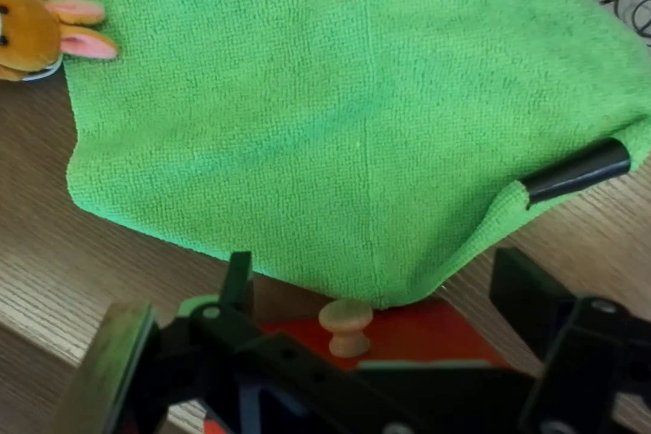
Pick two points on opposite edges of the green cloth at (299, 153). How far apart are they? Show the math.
Physical size ≈ 26.9 cm
Edges: (73, 153), (647, 153)
Apparent size = 647 - 73 = 574 px
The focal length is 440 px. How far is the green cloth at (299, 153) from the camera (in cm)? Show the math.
Distance from the camera = focal length · physical size / apparent size = 440 · 26.9 / 574 = 20.6 cm
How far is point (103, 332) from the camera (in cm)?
10.4
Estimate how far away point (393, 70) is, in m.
0.207
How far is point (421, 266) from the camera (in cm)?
23.1
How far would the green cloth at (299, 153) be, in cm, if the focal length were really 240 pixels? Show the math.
Distance from the camera = focal length · physical size / apparent size = 240 · 26.9 / 574 = 11.2 cm
